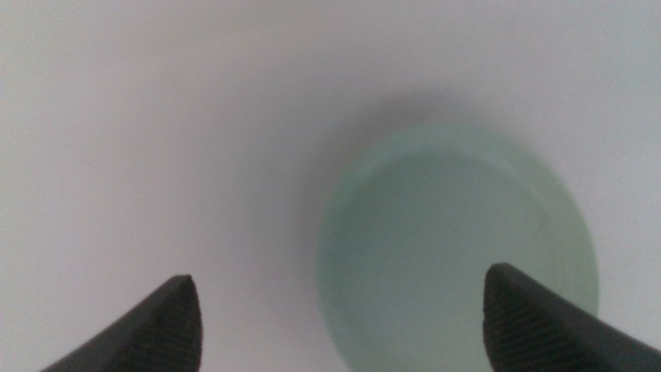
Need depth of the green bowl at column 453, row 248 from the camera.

The camera is 326 millimetres from the green bowl at column 453, row 248.

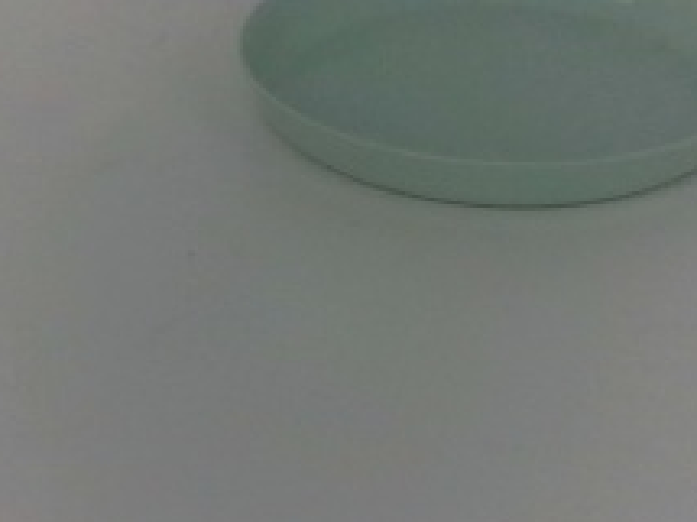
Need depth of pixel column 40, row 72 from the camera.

The camera is 562 millimetres from pixel column 40, row 72.

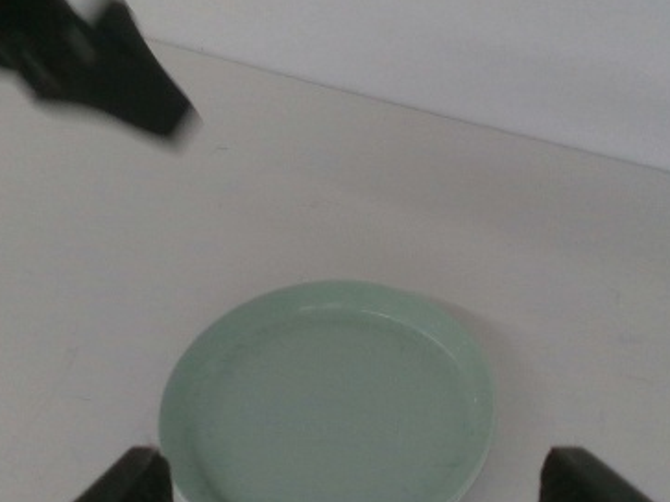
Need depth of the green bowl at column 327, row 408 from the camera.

The camera is 480 millimetres from the green bowl at column 327, row 408.

